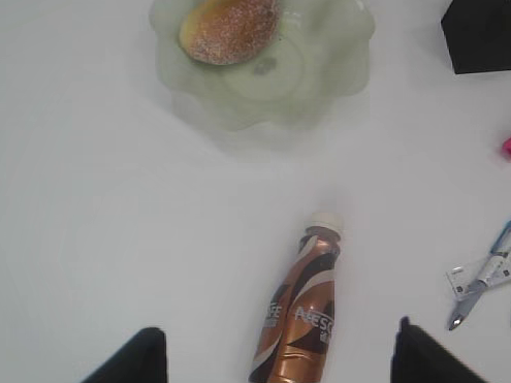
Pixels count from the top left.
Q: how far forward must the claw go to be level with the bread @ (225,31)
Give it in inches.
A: 16.6 inches.
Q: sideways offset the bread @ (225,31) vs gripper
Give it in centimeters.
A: 4.9 centimeters to the left.
